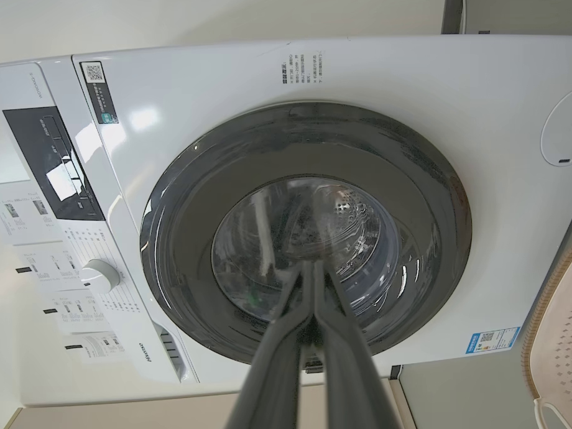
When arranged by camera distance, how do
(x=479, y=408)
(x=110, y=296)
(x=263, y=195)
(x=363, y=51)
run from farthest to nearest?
(x=479, y=408), (x=110, y=296), (x=263, y=195), (x=363, y=51)

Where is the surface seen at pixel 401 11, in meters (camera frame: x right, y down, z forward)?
(0.315, -0.552, 0.848)

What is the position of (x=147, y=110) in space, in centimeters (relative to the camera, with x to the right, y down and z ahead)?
(-17.8, -13.3, 41.9)

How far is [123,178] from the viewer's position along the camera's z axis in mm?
463

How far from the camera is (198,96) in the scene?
407mm

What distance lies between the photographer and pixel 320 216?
515 mm

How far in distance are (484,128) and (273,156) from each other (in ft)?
0.972

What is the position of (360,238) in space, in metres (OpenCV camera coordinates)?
(0.131, 0.043, 0.528)

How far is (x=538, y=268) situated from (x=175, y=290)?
26.02 inches

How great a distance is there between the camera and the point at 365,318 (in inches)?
21.88

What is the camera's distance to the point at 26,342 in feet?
3.842

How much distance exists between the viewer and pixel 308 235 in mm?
533

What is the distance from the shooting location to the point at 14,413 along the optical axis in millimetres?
1392

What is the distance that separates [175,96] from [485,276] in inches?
23.17

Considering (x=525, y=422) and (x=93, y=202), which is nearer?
(x=93, y=202)

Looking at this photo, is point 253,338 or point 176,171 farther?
point 253,338

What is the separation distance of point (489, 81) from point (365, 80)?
0.164 m

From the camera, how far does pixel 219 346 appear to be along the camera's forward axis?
1.858ft

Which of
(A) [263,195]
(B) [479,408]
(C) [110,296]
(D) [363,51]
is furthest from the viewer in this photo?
(B) [479,408]

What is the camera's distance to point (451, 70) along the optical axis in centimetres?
38.3

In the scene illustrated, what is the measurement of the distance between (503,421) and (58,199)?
1.109 metres

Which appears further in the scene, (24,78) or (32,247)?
(32,247)

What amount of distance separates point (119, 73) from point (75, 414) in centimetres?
166.5
